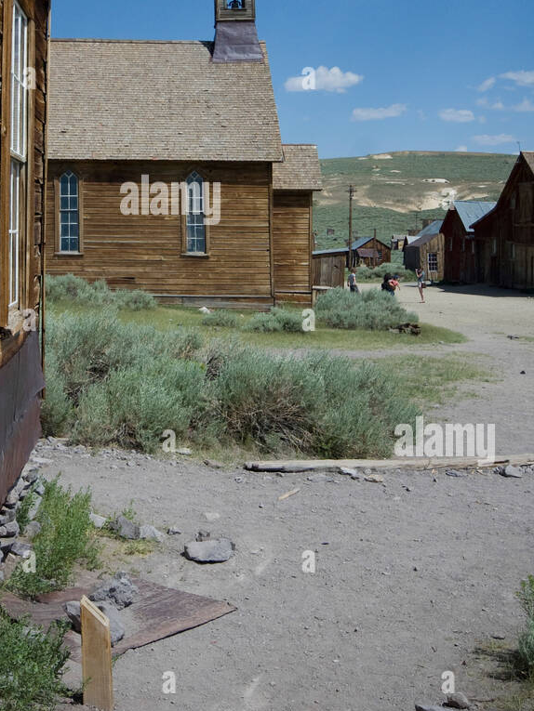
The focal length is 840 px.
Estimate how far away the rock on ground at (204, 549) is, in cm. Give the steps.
Opposite edges: (181, 552), (234, 549)
Physical size ≈ 35.5 cm
Size in the image = √((234 − 181)² + (552 − 549)²) = 53 px
Depth = focal length × physical size / size in the image = 840 × 35.5 / 53 = 562.6 cm
